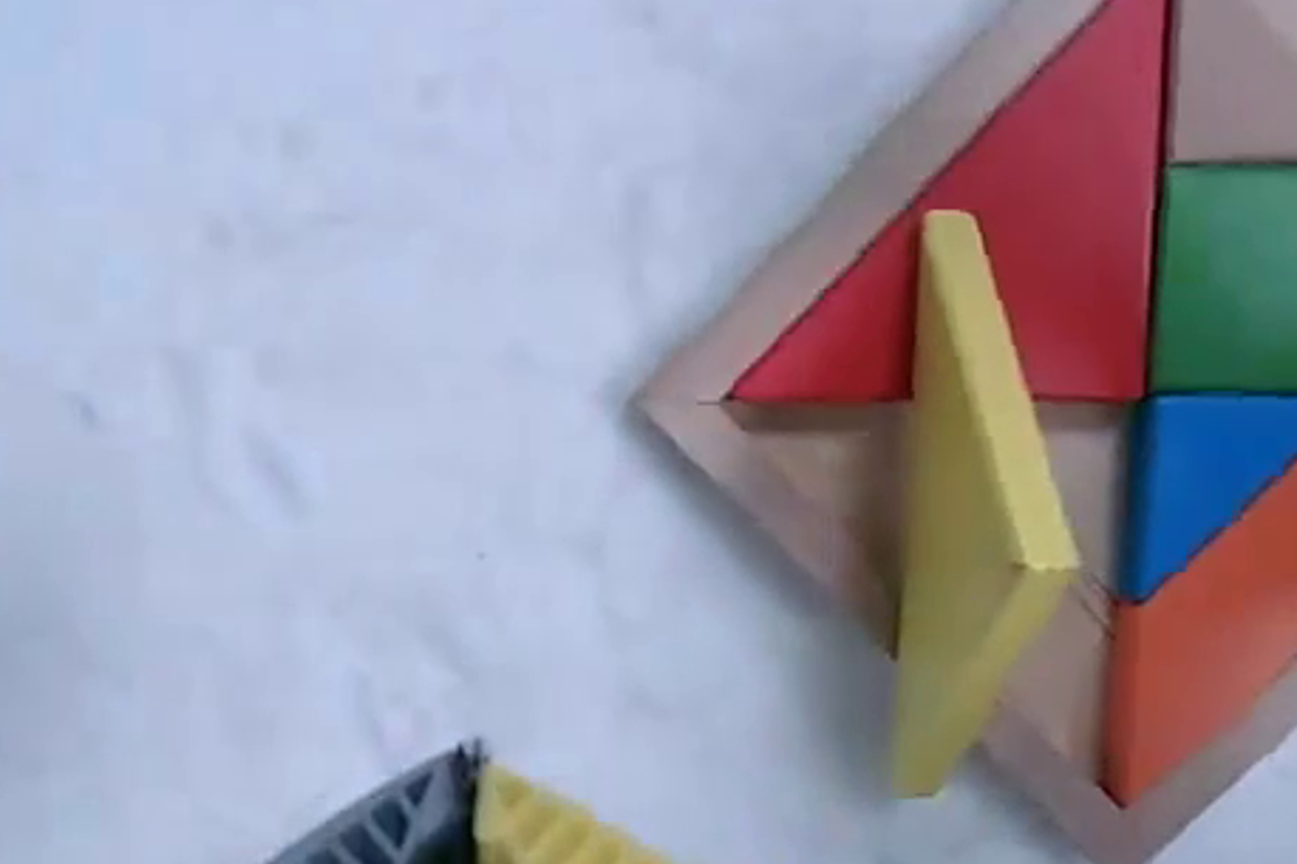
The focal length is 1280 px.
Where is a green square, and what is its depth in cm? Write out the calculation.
Location: (1261, 276)
Endpoints: (1265, 165), (1265, 392)
Apparent size = 392 − 165 = 227 px
Real size ≈ 3.5 cm
Distance = focal length × real size / apparent size = 1280 × 3.5 / 227 = 19.7 cm
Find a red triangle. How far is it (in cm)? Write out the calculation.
Location: (1006, 245)
Endpoints: (947, 163), (1145, 353)
Apparent size = √((1145 − 947)² + (353 − 163)²) = 274 px
Real size ≈ 4.4 cm
Distance = focal length × real size / apparent size = 1280 × 4.4 / 274 = 20.6 cm
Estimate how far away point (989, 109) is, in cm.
20.2
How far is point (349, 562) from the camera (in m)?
0.224
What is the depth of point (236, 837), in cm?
23.2
